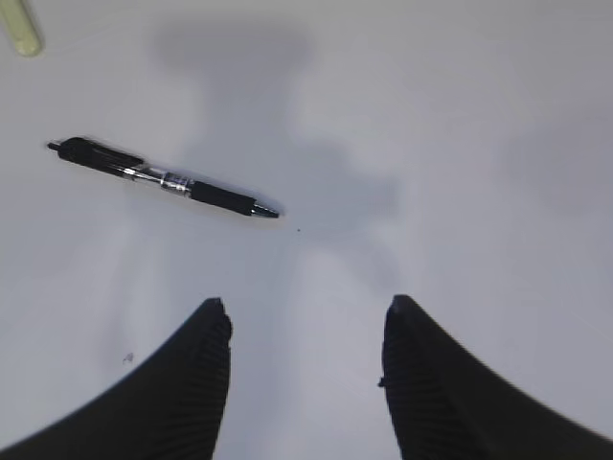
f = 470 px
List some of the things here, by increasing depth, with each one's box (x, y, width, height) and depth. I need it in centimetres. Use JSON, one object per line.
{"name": "black pen", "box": [48, 137, 231, 81], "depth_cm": 28.8}
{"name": "pale yellow plastic object", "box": [0, 0, 41, 57], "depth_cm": 29.5}

